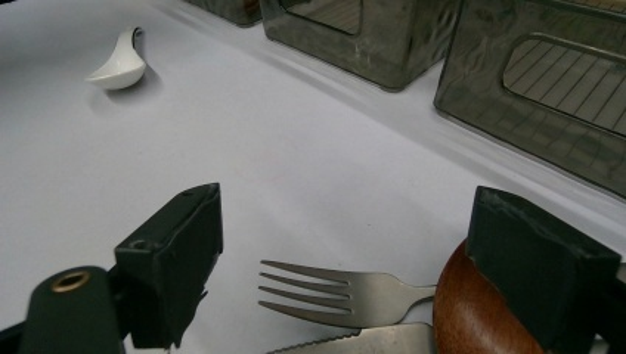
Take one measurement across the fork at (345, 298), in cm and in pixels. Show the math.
True size ≈ 2.3 cm
Edge pixels: (342, 327), (349, 271)
Apparent size = √((349 − 342)² + (327 − 271)²) = 56 px
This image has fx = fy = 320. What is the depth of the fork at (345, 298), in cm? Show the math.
Distance = focal length × true size ÷ apparent size = 320 × 2.3 ÷ 56 = 13.1 cm
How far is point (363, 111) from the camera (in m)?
0.217
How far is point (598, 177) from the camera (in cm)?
15.9
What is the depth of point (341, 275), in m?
0.140
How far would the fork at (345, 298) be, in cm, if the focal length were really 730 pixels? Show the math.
Distance = focal length × true size ÷ apparent size = 730 × 2.3 ÷ 56 = 30.0 cm
